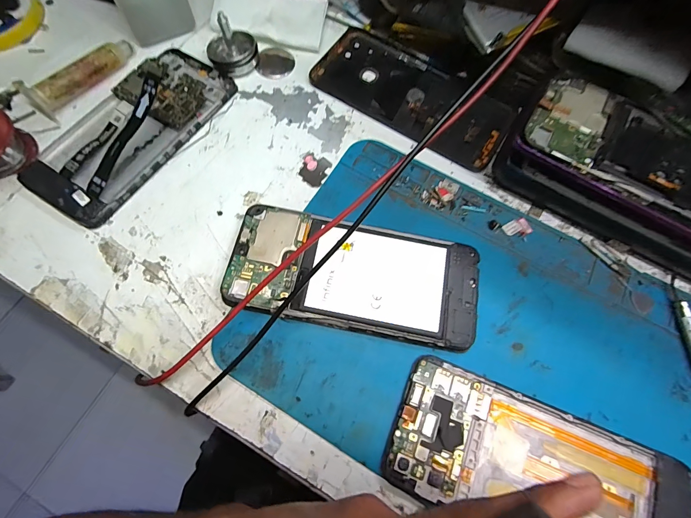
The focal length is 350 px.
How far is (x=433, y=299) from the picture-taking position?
21.9cm

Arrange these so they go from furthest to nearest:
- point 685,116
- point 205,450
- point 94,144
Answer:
point 205,450
point 94,144
point 685,116

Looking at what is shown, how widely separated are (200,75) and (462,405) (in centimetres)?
30.9

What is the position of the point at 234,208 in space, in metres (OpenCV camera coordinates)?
(-0.079, -0.036, 0.246)

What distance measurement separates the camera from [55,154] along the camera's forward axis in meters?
0.25

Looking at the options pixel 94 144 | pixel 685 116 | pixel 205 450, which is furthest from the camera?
pixel 205 450

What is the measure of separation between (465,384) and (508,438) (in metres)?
0.04

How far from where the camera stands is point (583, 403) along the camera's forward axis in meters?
0.21

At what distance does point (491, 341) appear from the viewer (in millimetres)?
219

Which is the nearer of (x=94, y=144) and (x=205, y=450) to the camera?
(x=94, y=144)

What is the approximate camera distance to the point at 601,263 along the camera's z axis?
241 millimetres

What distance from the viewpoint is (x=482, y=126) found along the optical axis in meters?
0.28

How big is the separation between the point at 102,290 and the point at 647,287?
36.3 centimetres

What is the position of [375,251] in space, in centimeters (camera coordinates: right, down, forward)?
(2.0, -0.5, 23.1)

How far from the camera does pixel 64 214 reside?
233 mm

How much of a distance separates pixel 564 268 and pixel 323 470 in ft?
0.67

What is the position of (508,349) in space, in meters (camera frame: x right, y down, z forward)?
(0.103, 0.058, 0.218)

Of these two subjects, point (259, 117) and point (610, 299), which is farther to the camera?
point (259, 117)

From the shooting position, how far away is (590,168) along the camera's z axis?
0.21m

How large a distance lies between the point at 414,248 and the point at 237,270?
118 millimetres

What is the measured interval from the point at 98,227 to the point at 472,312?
254 mm

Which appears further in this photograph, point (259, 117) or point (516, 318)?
point (259, 117)

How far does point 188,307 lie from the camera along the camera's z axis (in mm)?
219
